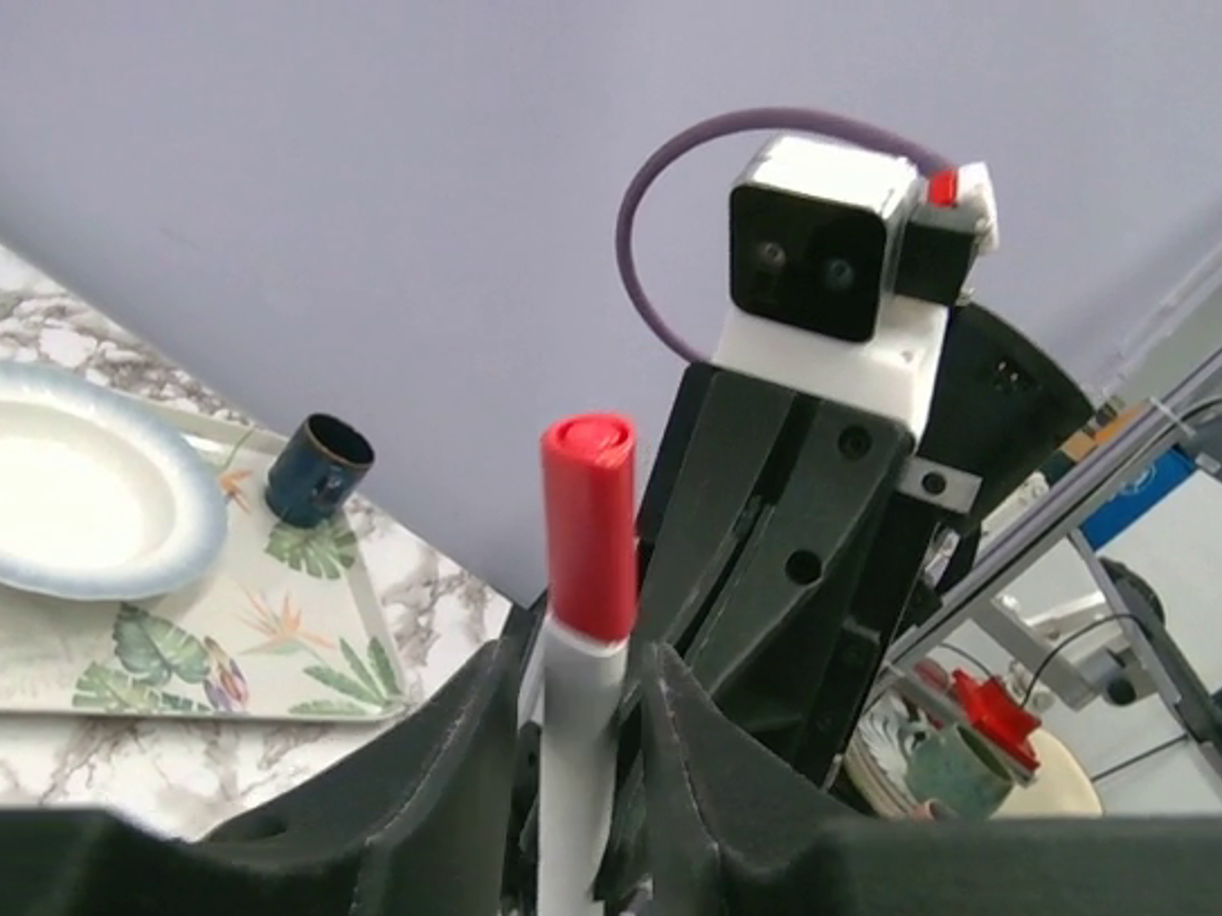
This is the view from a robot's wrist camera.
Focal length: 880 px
The blue cup at (327, 455) vs the red cap at (588, 451): smaller in real life is the red cap.
Horizontal move in the image needed to bring the red cap at (588, 451) to the blue cup at (327, 455): left.
toward the blue cup at (327, 455), the camera-relative depth direction for the red cap at (588, 451): farther
